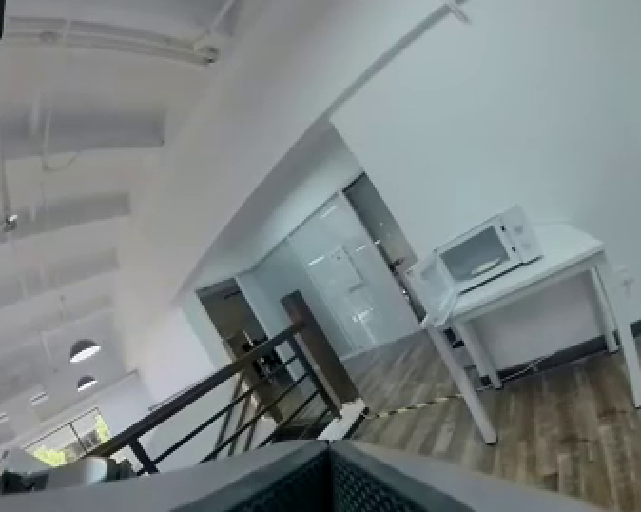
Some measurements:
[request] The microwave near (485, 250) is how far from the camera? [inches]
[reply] 48.2 in
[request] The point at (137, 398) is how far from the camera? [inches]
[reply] 224.5 in
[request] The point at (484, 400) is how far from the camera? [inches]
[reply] 60.8 in
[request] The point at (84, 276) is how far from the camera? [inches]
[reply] 162.7 in
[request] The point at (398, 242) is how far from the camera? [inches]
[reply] 156.3 in
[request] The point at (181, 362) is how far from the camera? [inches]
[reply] 186.3 in
